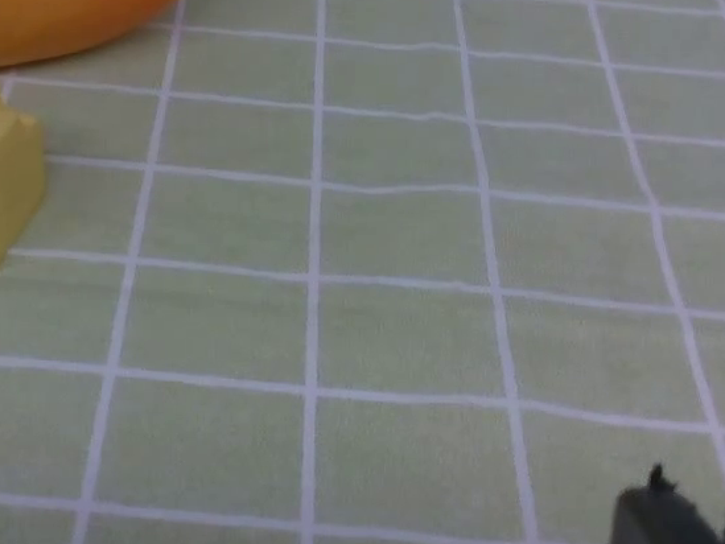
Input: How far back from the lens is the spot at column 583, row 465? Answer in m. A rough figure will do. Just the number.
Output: 0.29
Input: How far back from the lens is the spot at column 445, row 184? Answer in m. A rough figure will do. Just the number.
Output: 0.36
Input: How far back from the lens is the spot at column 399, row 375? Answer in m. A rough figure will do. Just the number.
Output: 0.30
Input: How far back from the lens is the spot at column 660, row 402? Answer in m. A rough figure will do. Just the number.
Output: 0.30
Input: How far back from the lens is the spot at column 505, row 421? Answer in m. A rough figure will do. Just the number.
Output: 0.29
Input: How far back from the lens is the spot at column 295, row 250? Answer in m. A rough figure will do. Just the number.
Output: 0.33
